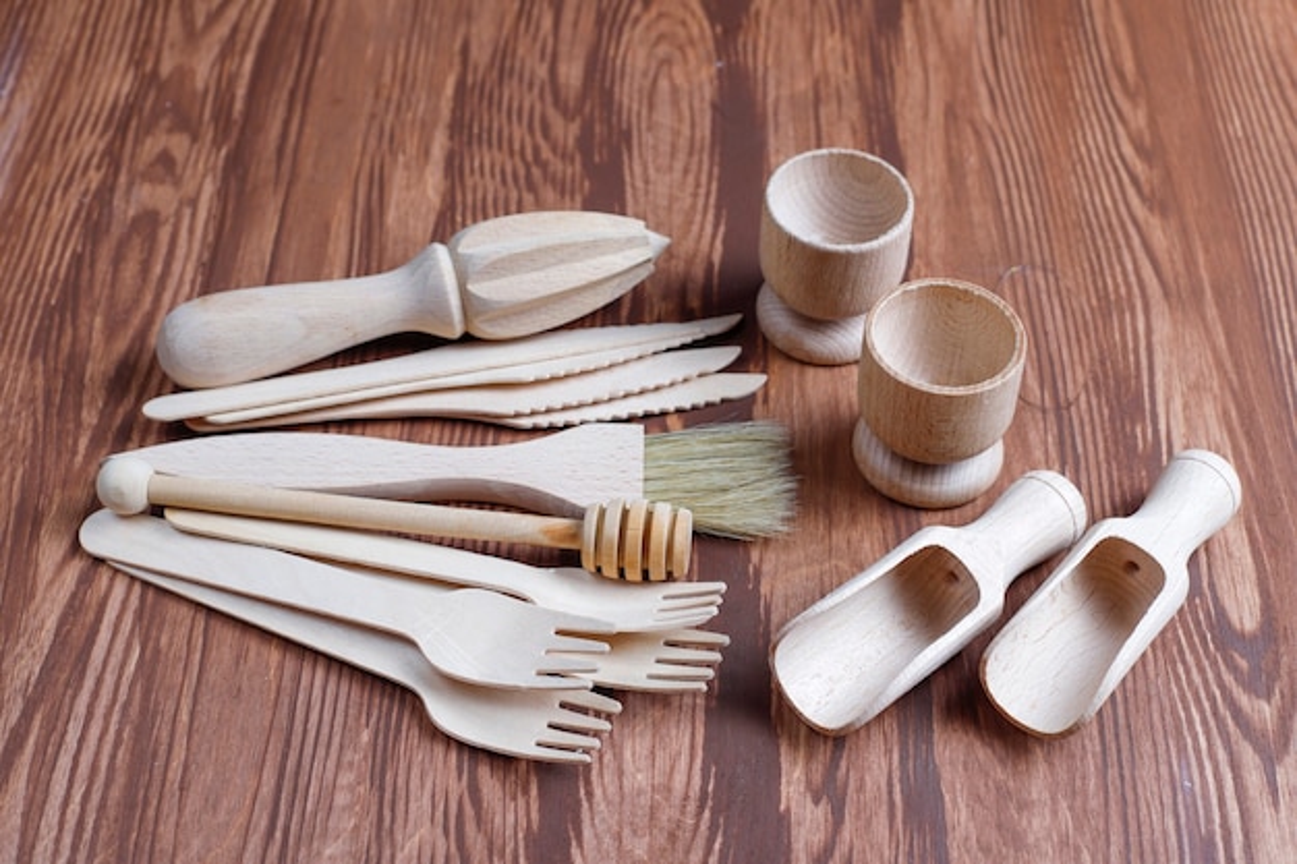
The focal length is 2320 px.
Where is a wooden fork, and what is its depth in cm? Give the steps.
Pixel: (371, 601)
Endpoints: (81, 527), (595, 668)
Size in pixels = sqrt((595 - 81)^2 + (668 - 527)^2) = 533 px
Real size ≈ 15.2 cm
Distance = focal length * real size / size in pixels = 2320 * 15.2 / 533 = 66.2 cm
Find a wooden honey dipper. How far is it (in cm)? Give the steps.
Pixel: (593, 535)
Endpoints: (96, 485), (688, 548)
Size in pixels = sqrt((688 - 96)^2 + (548 - 485)^2) = 595 px
Real size ≈ 17.3 cm
Distance = focal length * real size / size in pixels = 2320 * 17.3 / 595 = 67.5 cm
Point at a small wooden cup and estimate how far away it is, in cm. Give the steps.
Pixel: (937, 392)
Endpoints: (916, 506), (956, 280)
Size in pixels = sqrt((956 - 916)^2 + (506 - 280)^2) = 230 px
Real size ≈ 6.8 cm
Distance = focal length * real size / size in pixels = 2320 * 6.8 / 230 = 68.6 cm
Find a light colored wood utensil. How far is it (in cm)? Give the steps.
Pixel: (527, 471)
Endpoints: (129, 452), (794, 477)
Size in pixels = sqrt((794 - 129)^2 + (477 - 452)^2) = 665 px
Real size ≈ 20.0 cm
Distance = focal length * real size / size in pixels = 2320 * 20.0 / 665 = 69.8 cm
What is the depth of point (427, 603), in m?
0.664
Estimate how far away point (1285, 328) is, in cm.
74.6
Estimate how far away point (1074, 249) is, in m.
0.772
